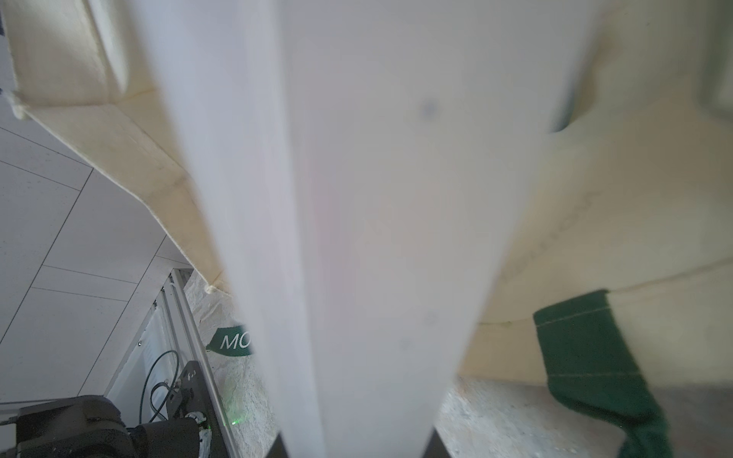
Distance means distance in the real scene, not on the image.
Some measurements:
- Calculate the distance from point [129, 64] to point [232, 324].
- approx 29.1 centimeters
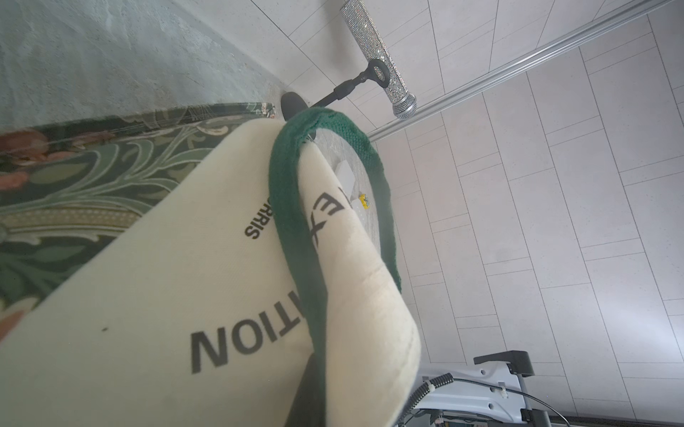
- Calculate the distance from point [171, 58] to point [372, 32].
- approx 31.5 centimeters
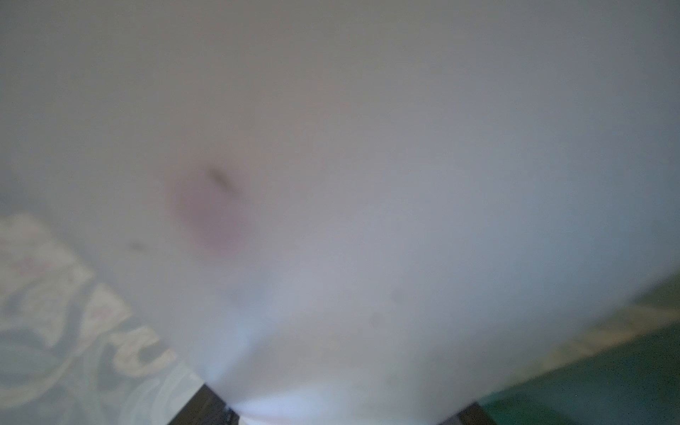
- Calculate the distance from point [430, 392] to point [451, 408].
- approx 0.7 centimeters
